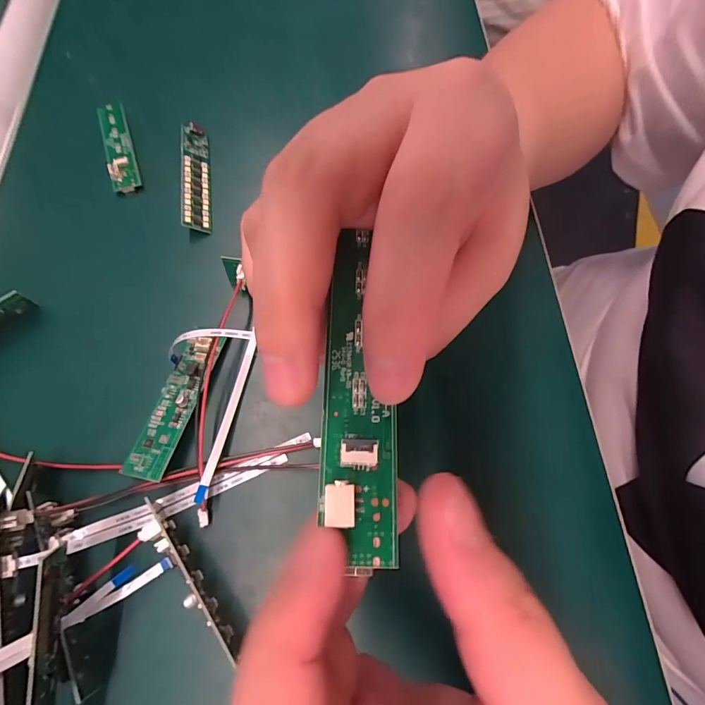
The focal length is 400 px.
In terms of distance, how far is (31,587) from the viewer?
165 millimetres

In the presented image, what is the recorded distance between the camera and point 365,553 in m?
0.09

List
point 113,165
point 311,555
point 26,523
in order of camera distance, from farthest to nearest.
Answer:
point 113,165 > point 26,523 > point 311,555

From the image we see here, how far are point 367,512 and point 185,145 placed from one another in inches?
10.70

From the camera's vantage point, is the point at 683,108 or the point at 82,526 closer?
the point at 82,526

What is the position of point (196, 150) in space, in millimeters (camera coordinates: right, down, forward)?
(-104, -135, 269)

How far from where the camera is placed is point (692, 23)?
19.1 cm

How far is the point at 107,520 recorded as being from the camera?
0.590ft

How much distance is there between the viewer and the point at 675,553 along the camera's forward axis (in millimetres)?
196

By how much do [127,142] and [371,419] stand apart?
0.29m

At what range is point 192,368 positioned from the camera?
0.686ft

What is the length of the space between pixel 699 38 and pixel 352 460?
0.853 feet

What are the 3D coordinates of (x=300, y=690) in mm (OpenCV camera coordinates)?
(-8, 52, 62)

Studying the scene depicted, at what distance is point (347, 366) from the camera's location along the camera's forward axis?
9.9 centimetres

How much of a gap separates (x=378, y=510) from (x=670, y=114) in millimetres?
272

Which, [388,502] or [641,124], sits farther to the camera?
[641,124]

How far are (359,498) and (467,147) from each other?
7.8cm

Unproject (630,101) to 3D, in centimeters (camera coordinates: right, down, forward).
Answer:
(16.1, -14.5, 23.3)

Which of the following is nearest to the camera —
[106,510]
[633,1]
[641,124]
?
[106,510]

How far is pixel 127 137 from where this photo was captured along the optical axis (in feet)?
0.90

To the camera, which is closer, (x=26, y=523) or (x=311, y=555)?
(x=311, y=555)

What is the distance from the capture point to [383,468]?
91mm
